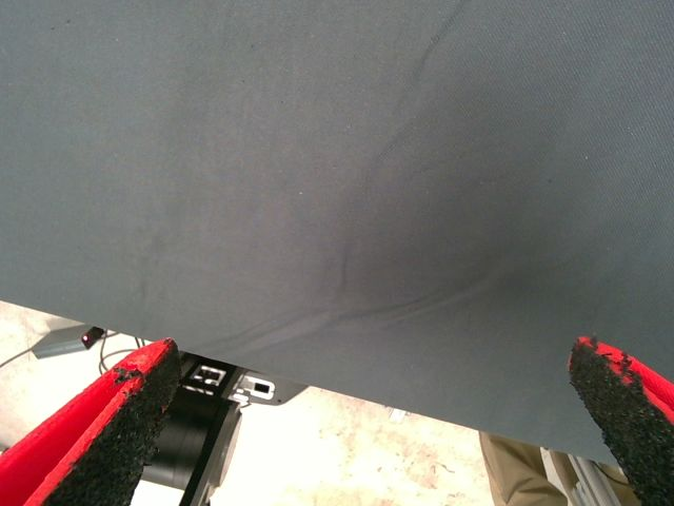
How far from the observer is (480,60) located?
0.621 ft

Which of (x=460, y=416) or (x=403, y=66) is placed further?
(x=460, y=416)

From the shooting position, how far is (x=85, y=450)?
0.063 metres

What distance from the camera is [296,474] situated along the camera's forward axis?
1.532 meters

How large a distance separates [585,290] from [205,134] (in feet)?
0.758

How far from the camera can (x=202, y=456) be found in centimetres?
49.8

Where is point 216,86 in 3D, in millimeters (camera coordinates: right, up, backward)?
(-64, 81, -202)

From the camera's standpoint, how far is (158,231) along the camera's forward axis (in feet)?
0.780

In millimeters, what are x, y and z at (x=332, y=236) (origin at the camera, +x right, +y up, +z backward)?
(-6, 6, -233)

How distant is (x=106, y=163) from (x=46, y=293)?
107 mm

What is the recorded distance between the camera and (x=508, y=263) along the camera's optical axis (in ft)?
0.758

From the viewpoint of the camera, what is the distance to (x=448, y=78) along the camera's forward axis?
0.635 feet

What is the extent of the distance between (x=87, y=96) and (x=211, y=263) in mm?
109

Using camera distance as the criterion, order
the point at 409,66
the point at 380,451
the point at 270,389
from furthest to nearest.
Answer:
the point at 380,451
the point at 270,389
the point at 409,66

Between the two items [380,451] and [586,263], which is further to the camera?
[380,451]

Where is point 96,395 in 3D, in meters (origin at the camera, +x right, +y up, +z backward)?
(-0.044, -0.027, -0.072)

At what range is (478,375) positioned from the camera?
266 millimetres

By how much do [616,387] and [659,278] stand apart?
194 mm

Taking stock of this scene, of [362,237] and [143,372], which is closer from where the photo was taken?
[143,372]

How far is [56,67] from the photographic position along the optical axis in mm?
204

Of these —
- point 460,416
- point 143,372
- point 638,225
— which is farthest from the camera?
point 460,416

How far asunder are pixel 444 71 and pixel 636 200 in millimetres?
123

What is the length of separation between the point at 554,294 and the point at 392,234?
0.339 feet
